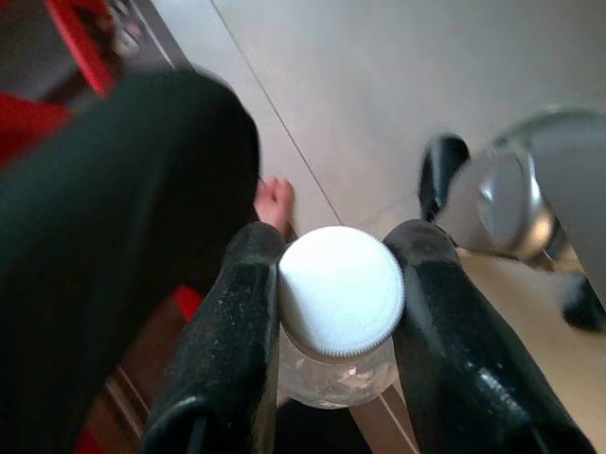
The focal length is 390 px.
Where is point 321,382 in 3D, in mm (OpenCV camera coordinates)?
(4, 47, 115)

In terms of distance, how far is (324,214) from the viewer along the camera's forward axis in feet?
2.200

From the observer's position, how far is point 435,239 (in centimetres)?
8.8

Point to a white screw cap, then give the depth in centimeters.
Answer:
(341, 291), 7.9 centimeters

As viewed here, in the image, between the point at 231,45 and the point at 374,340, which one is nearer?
the point at 374,340

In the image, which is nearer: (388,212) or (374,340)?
(374,340)

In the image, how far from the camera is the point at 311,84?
0.637m

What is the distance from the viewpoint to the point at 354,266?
0.081 metres

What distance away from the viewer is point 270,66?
64.4cm

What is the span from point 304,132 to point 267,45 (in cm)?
15.6

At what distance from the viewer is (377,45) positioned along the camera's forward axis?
0.608 meters

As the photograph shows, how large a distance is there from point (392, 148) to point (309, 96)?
16.2cm

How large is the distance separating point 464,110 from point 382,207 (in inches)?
7.81

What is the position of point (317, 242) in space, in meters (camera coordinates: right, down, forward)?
(0.002, 0.004, 0.085)

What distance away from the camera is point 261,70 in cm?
64.7

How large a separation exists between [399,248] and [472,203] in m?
0.264

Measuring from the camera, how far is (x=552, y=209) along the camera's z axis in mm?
235
